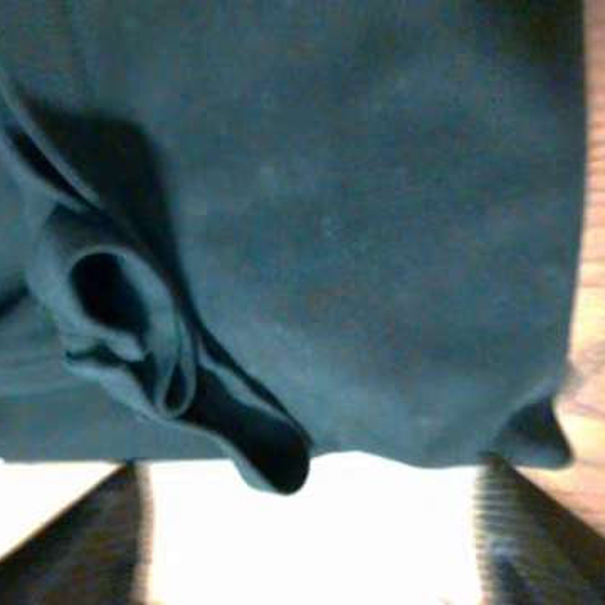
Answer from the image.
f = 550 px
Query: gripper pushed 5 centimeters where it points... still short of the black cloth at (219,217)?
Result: Yes
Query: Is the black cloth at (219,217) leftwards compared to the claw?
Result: Yes
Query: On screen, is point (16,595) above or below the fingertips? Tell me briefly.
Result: In the image, point (16,595) is below the fingertips.
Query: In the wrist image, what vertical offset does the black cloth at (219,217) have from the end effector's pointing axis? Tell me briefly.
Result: Around 2.4 centimeters up, I think.
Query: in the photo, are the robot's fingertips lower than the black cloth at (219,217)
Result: Yes.
